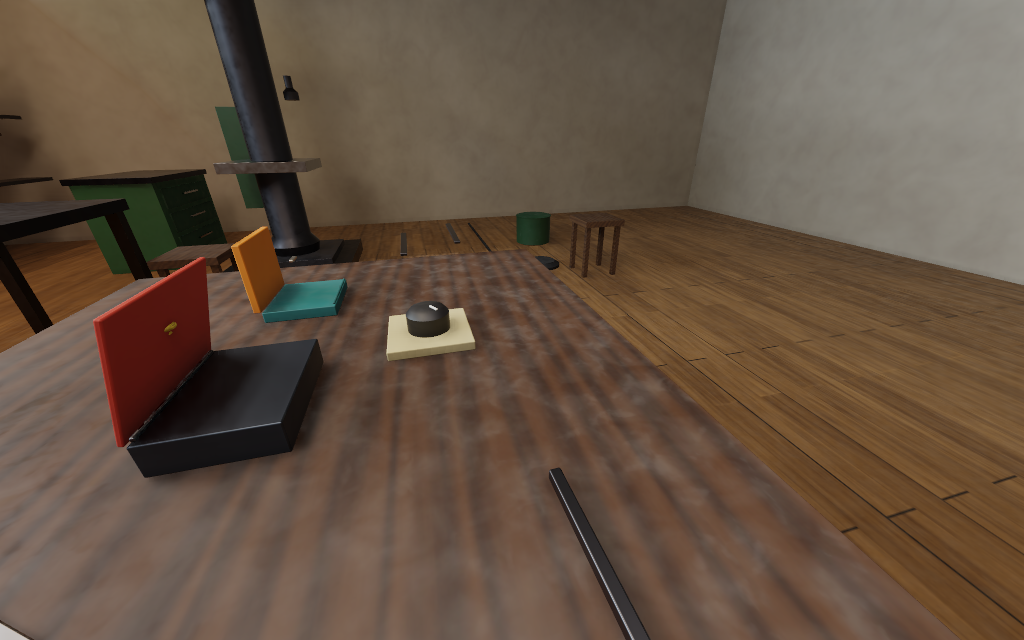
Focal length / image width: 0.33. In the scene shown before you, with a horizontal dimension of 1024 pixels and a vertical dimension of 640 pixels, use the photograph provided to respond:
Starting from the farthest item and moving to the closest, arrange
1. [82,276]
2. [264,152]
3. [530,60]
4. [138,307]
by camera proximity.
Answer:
1. [530,60]
2. [82,276]
3. [264,152]
4. [138,307]

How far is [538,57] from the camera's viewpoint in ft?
17.056

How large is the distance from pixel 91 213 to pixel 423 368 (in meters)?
2.472

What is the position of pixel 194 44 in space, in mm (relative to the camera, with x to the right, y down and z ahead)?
(-3640, -3158, 4267)

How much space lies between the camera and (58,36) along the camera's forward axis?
13.044 ft

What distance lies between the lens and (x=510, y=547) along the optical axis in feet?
0.970

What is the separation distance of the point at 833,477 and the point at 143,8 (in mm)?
7066

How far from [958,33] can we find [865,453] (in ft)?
14.421

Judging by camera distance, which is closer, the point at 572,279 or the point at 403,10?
the point at 572,279

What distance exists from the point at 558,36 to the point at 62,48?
224.44 inches

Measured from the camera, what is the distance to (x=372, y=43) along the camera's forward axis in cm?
467.1

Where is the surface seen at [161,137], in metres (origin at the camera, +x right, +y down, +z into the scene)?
(-4.272, -2.224, 4.537)

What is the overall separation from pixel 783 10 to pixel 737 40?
2.338 ft

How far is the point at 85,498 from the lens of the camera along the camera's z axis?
339mm

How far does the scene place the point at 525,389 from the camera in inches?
18.93

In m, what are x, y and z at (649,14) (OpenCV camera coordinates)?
(1.967, -4.370, 5.325)

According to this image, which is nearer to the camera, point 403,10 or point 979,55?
point 979,55

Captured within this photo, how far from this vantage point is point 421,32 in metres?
4.749

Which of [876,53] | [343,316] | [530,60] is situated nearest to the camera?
[343,316]

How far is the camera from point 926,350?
2189mm

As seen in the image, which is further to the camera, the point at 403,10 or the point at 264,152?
the point at 403,10

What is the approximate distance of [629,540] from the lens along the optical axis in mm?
300

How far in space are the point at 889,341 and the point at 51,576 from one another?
3.337m
